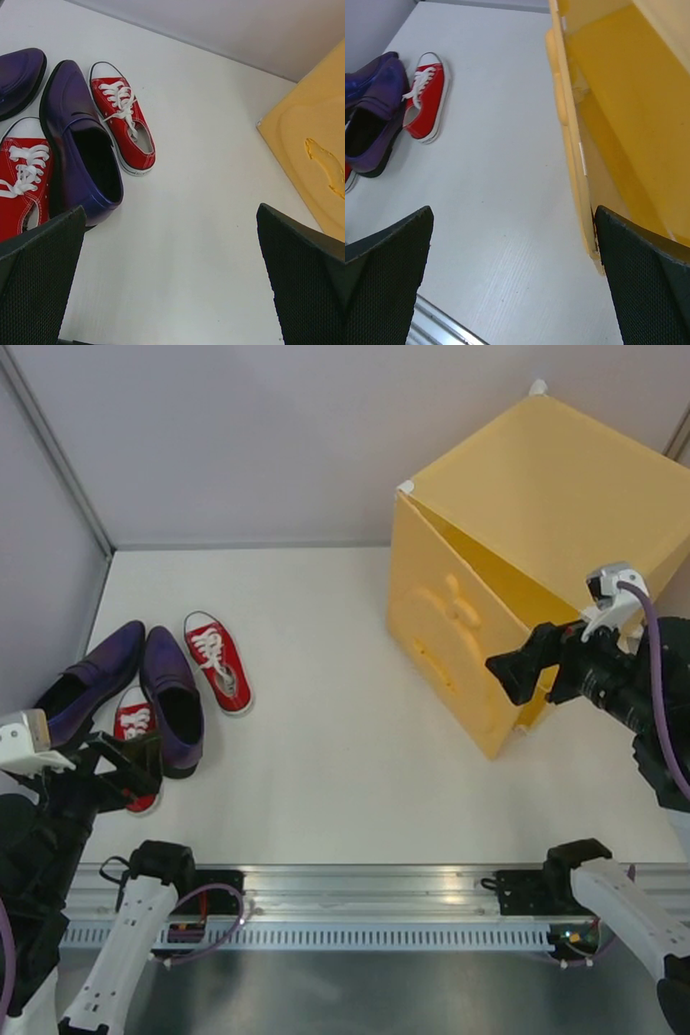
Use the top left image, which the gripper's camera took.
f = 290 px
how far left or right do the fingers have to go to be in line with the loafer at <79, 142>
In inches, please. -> 5.2 inches to the left
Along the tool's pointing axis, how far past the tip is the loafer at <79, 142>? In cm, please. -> 22.4 centimeters
